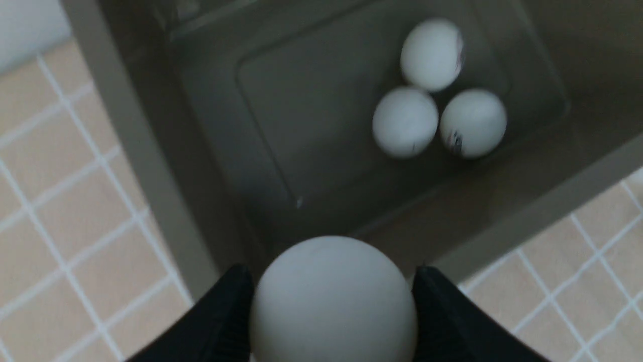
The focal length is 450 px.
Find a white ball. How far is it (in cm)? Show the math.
Pixel: (333, 309)
Endpoints: (253, 299), (413, 299)
Apparent size = 413 - 253 = 160 px
Actual size ≈ 3.6 cm
Depth = focal length · actual size / apparent size = 450 · 3.6 / 160 = 10.1 cm
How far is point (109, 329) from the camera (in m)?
0.260
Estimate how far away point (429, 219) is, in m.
0.260
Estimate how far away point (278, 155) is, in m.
0.283
